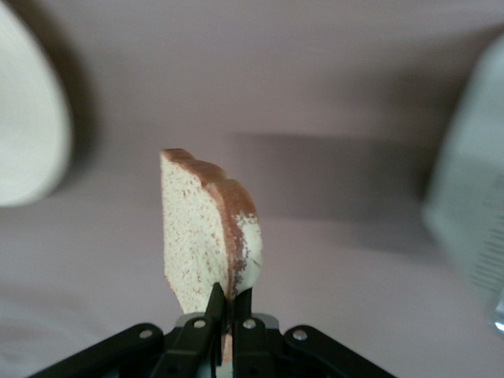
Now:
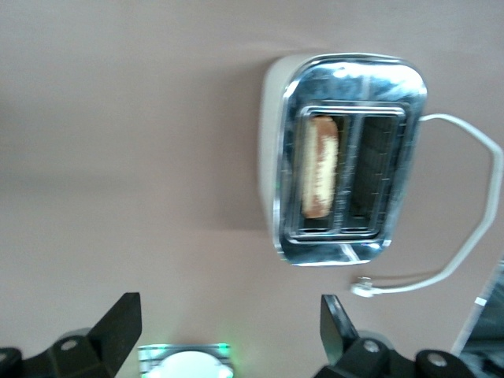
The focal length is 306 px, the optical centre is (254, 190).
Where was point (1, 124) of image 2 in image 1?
[121, 108]
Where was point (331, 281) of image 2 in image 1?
[484, 321]
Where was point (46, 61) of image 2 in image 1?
[179, 26]
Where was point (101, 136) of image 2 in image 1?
[233, 127]
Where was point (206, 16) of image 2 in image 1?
out of view
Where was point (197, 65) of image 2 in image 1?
[381, 34]
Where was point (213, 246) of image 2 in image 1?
[344, 266]
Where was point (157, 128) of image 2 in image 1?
[307, 120]
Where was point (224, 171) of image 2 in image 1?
[382, 180]
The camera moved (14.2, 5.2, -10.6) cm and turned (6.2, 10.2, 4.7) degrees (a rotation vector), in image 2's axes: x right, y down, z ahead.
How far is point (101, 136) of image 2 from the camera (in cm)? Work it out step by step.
Same point in image 1: (233, 127)
Lens distortion: small
Corrected for the turn = (233, 127) rotated by (-6.2, -10.2, -4.7) degrees = (174, 164)
Disparity in x = 174 - 101 = 73 px
Pixels from centre = 174 - 254 = -80 px
Depth = (focal length · move right - pixels from centre · move ahead) / disparity = (306 · 14.2 - (-80) · (-10.6)) / 73 = (4345.2 - 848) / 73 = 3497.2 / 73 = 47.9 cm
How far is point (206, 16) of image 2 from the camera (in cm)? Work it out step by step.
Same point in image 1: out of view, so can't triangulate
Estimated depth ≈ 42.0 cm
